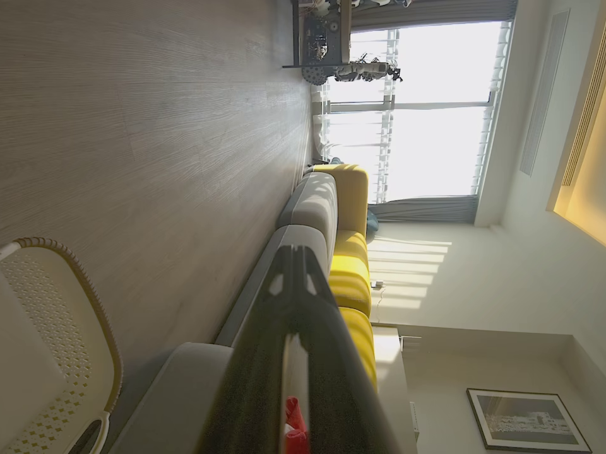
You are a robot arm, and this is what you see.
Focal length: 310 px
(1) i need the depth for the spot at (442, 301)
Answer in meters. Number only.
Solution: 2.7
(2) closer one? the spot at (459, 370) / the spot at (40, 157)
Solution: spot at (40, 157)
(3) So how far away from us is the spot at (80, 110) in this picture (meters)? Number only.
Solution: 0.6
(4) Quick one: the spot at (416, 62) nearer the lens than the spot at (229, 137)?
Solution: no
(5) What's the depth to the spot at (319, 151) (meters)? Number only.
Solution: 3.9
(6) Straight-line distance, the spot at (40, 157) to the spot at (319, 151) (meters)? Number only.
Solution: 3.6
